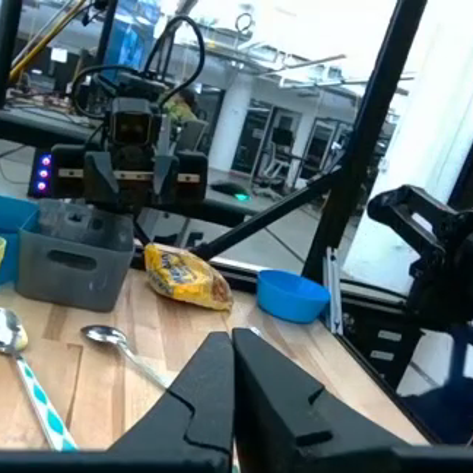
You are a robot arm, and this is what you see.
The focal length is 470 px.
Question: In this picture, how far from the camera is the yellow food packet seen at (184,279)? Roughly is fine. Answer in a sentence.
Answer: The camera sees the yellow food packet seen at (184,279) at a depth of 67 centimetres.

